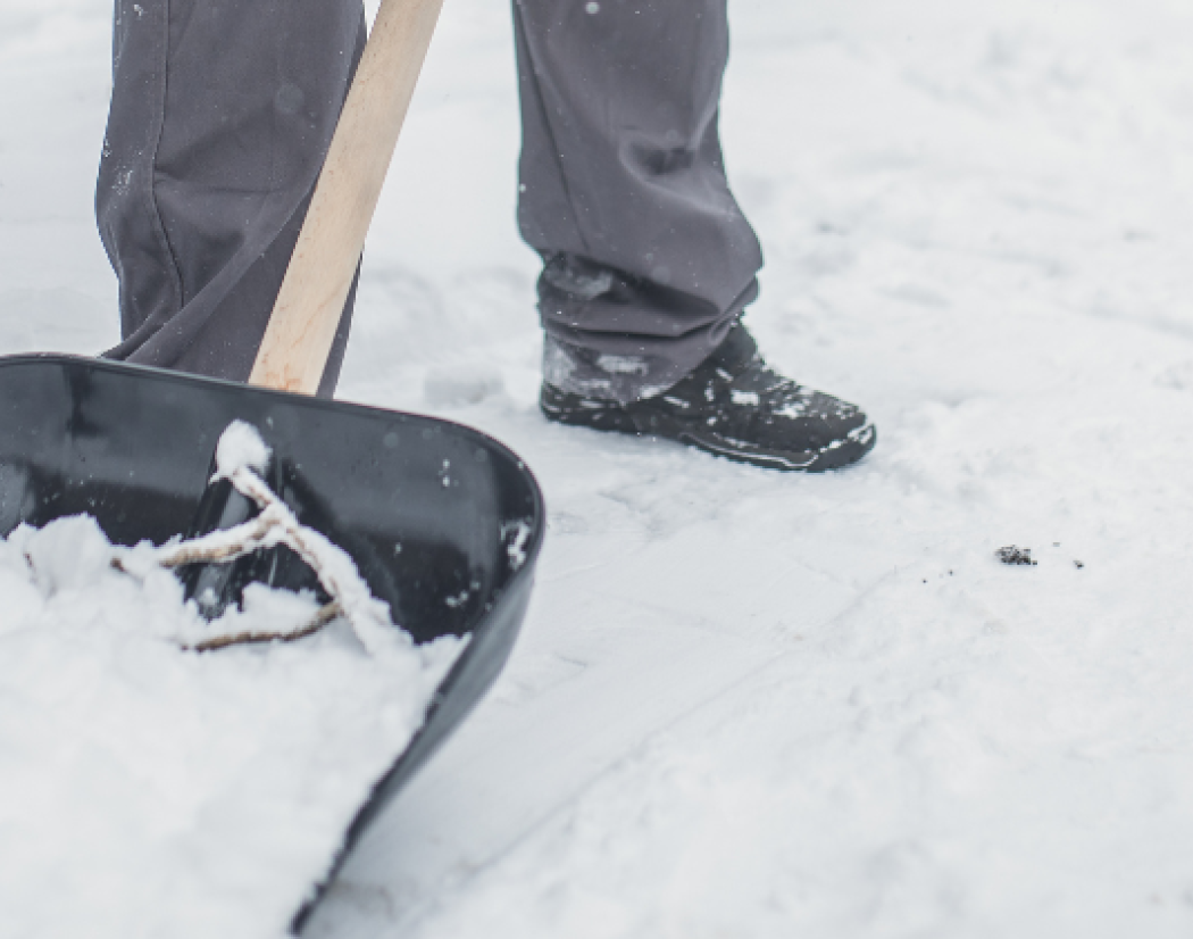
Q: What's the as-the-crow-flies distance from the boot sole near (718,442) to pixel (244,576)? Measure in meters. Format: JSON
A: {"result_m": 0.487}
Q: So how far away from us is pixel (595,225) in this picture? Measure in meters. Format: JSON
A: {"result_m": 1.318}
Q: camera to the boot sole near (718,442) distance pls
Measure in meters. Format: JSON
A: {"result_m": 1.335}
